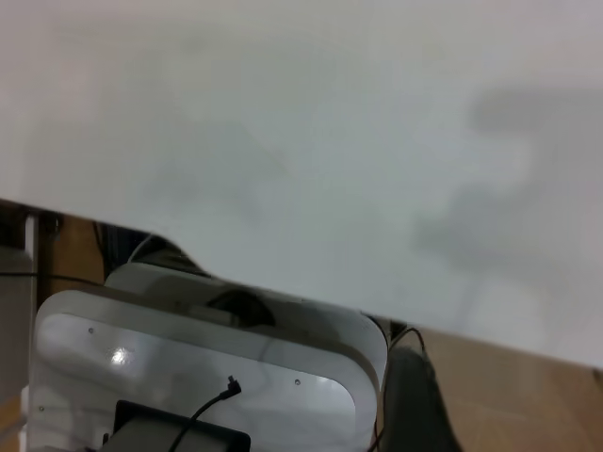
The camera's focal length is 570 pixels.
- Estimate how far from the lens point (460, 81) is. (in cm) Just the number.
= 38.5
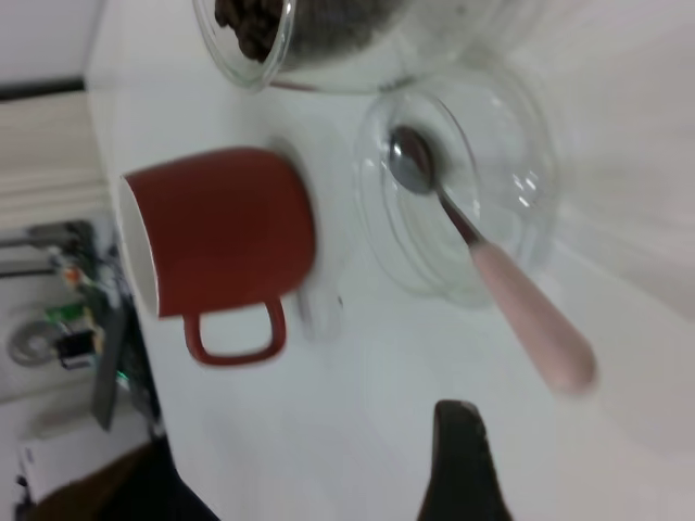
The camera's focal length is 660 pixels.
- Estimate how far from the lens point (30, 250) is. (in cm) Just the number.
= 210.3
